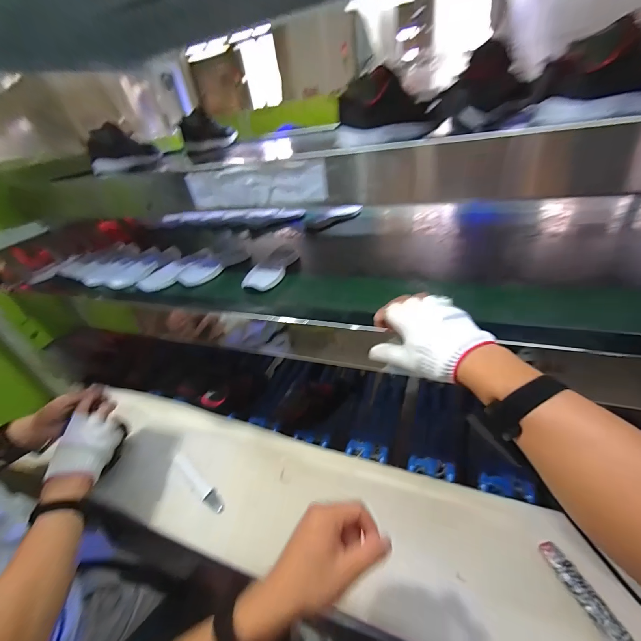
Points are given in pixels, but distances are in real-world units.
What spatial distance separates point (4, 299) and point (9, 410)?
31.2 centimetres

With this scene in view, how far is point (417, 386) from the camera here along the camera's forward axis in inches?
33.03

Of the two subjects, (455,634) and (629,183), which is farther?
(629,183)

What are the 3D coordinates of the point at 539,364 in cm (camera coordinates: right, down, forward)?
(63.5, 12.7, 88.0)

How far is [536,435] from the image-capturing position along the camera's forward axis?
27.5cm

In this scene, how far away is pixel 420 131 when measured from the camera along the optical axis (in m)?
0.483

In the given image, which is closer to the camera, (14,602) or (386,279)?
(14,602)

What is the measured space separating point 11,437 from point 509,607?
2.897 feet

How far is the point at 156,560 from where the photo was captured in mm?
655

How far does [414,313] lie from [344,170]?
2.700 ft

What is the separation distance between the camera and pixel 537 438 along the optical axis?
27.5 cm

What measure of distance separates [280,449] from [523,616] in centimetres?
45.8

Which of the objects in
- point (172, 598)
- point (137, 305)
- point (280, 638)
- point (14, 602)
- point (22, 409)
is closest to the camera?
point (280, 638)

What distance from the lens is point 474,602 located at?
42.6 cm

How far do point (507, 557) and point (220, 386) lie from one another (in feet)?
2.230

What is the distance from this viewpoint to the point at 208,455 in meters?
0.658

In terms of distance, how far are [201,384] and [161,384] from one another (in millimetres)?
181

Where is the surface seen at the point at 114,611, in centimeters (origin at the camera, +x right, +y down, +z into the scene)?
(-40.2, 56.7, 59.0)

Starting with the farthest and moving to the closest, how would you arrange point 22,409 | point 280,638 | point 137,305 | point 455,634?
point 137,305 > point 22,409 > point 455,634 > point 280,638

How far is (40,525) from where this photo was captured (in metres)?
0.419

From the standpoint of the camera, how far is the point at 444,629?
16.25 inches

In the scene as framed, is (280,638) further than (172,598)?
No

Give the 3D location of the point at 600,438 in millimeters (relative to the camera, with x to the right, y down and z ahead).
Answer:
(224, 95, 243)
